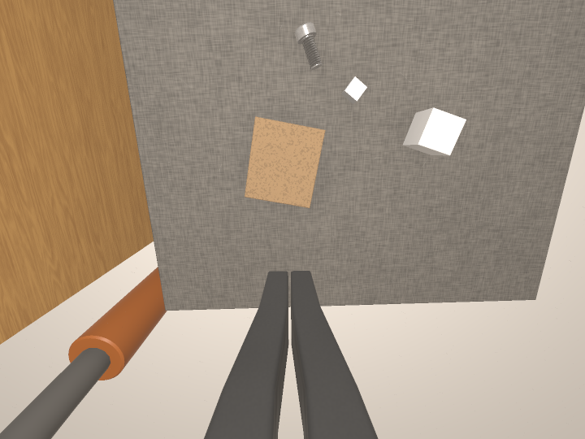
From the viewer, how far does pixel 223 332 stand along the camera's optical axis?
152.1 cm

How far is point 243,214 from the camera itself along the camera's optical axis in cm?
38.3

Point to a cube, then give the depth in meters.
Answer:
(354, 90), 0.324 meters

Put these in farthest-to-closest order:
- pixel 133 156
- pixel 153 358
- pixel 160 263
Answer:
pixel 153 358
pixel 133 156
pixel 160 263

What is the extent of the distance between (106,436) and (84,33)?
2327 millimetres

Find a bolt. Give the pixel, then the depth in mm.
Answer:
[309,44], 312 mm

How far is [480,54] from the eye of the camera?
0.335 meters

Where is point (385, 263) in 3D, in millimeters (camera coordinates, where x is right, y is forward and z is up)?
(148, 409, -71)

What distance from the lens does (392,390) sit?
65.27 inches

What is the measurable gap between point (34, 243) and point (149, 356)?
57.00 inches

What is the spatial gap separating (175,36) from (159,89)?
2.64 inches

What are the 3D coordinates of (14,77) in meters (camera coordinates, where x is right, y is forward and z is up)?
(-0.432, 0.398, 0.220)

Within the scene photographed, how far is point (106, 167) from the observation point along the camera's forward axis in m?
0.597

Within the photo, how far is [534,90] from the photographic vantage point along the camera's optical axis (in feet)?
1.139

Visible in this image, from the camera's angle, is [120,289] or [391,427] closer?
[120,289]

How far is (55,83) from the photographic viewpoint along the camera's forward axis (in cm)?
47.0

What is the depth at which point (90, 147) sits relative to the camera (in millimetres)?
549

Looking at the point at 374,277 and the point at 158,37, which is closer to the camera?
the point at 158,37

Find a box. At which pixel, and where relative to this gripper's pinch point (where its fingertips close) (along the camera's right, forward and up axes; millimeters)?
[283, 162], offset (-10, 227, 108)

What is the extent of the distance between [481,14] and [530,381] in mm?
2284
